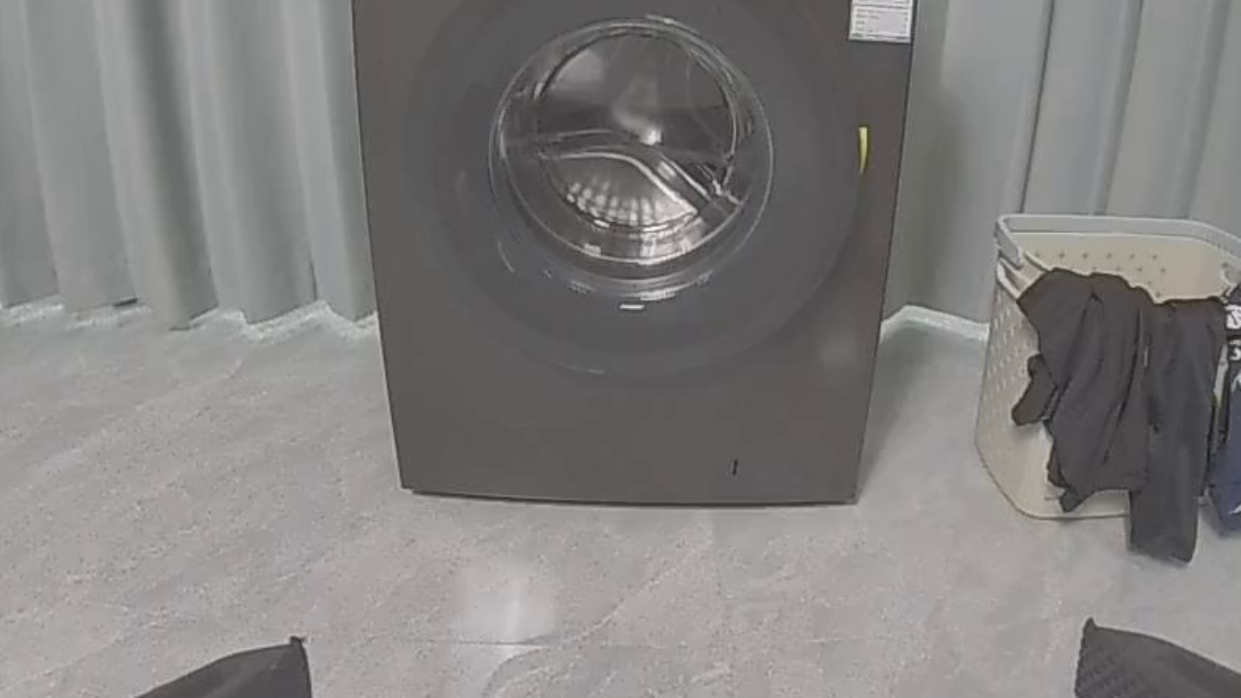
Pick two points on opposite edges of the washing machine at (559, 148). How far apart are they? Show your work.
True span ≈ 57.9 cm
Opposite edges: (362, 148), (902, 148)
Span in pixels = 902 - 362 = 540 px
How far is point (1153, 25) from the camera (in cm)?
139.0
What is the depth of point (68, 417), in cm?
111.7
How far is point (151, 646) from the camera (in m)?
0.733
